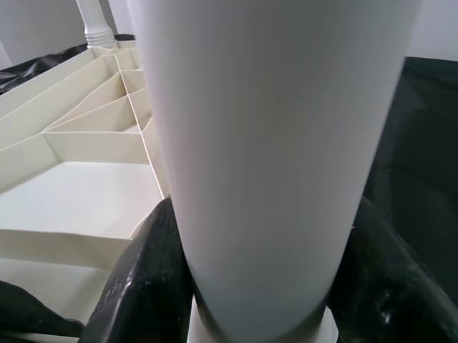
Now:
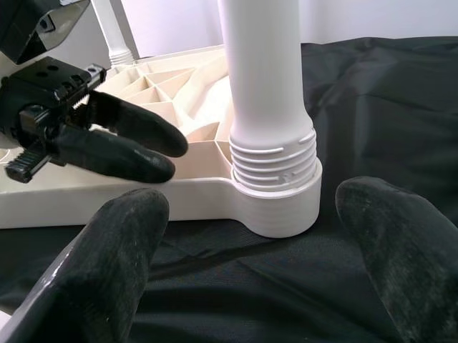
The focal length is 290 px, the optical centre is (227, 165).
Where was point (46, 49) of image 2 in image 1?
out of view
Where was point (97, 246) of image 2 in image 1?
on the gripper
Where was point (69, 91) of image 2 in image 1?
out of view
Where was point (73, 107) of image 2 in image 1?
out of view
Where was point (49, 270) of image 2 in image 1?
on the gripper
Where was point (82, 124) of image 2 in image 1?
out of view
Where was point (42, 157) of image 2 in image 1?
out of view
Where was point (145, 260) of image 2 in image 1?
on the gripper
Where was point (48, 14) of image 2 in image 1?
out of view
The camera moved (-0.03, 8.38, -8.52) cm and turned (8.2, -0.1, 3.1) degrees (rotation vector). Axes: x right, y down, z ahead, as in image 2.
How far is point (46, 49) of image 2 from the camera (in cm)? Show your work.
In image 1: out of view, so can't triangulate
Depth: about 16.4 cm
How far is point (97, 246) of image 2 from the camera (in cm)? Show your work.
In image 1: it moves with the camera, so can't triangulate
Depth: about 6.1 cm
